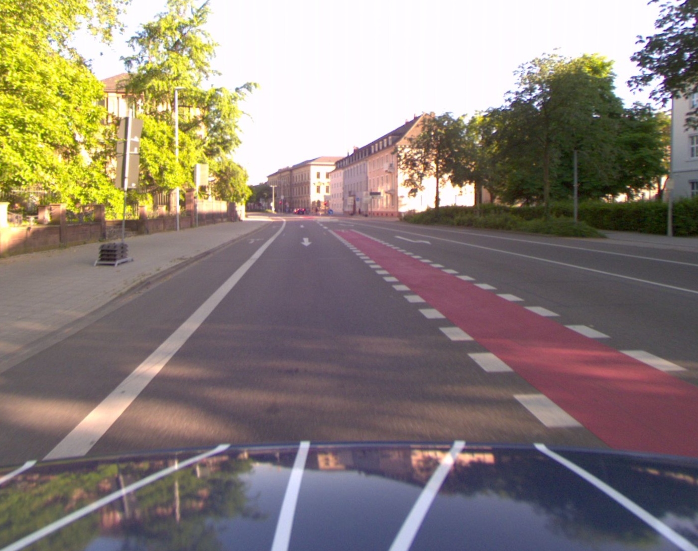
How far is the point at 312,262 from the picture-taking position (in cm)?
1319

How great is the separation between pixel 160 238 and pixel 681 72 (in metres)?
20.7

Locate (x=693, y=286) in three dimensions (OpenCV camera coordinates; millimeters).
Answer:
(6517, 141, 9563)

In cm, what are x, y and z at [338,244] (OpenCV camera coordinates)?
(-52, -136, 1897)

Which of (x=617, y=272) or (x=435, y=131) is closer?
(x=617, y=272)

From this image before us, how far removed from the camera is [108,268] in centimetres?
1062

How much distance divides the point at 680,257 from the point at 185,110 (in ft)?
141

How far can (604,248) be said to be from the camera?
18173mm

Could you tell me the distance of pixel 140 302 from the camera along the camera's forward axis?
8196 mm

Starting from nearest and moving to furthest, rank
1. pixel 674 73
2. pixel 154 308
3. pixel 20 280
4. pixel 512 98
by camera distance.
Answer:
pixel 154 308 → pixel 20 280 → pixel 674 73 → pixel 512 98

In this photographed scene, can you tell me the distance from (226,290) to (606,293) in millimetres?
6987

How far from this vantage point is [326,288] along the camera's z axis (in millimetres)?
9209

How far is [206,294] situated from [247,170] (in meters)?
41.7

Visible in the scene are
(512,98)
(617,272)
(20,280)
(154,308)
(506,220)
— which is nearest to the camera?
(154,308)

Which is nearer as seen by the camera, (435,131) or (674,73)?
(674,73)

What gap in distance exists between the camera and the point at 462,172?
38031 millimetres

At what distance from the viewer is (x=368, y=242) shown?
64.5 feet

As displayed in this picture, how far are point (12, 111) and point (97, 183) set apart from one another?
48.9 feet

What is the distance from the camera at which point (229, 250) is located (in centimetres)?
1705

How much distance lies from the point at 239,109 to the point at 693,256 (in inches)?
1146

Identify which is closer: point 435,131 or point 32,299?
point 32,299

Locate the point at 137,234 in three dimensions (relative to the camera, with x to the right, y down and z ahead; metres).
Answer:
(-10.54, -2.03, 21.58)

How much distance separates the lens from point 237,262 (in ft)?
44.5
